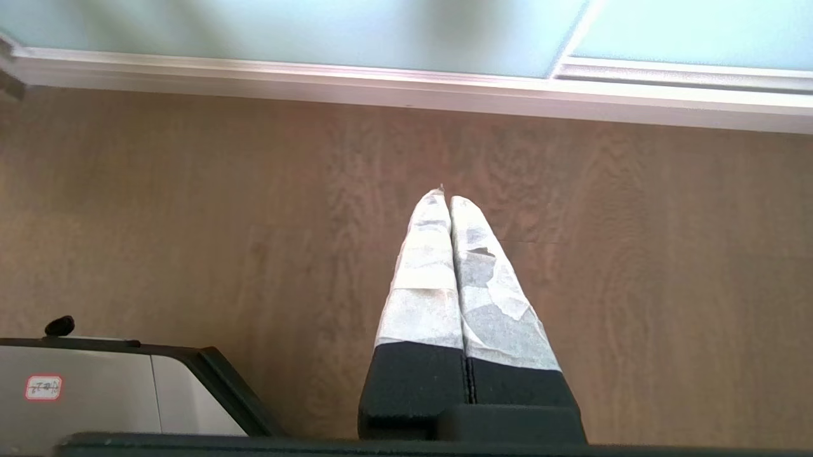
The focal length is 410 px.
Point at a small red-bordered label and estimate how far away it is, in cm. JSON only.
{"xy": [43, 386], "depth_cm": 38.0}
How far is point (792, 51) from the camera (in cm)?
57.7
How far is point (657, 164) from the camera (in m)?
0.699
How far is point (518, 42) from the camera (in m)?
0.557
